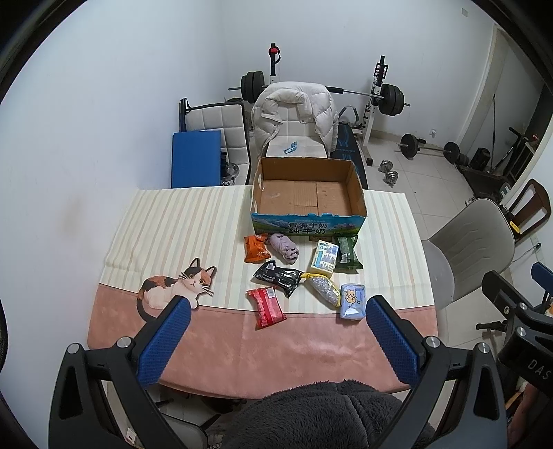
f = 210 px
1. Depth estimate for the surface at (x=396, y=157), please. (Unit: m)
1.932 m
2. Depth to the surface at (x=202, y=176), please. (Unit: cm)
107.6 cm
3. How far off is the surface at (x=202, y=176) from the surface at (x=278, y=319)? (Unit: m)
0.878 m
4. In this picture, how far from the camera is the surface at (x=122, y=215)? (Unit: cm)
70.2 cm
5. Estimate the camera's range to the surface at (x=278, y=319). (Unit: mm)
509 mm
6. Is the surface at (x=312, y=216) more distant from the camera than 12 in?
yes
